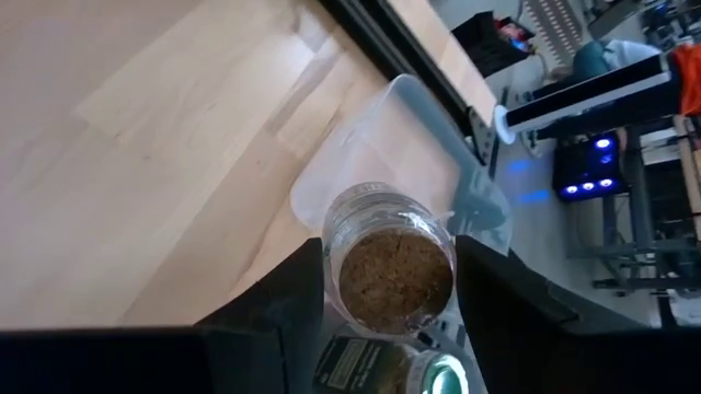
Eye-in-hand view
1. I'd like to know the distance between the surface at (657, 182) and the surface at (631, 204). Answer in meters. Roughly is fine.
I'd say 0.23 meters.
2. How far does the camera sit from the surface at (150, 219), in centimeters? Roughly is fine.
I'd say 22 centimeters.
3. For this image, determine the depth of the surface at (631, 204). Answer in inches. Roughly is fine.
108 inches or so.
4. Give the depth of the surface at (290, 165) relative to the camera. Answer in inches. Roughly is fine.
Approximately 12 inches.
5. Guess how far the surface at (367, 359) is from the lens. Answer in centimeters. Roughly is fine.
Roughly 23 centimeters from the viewpoint.
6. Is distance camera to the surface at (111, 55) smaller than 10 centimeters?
No.
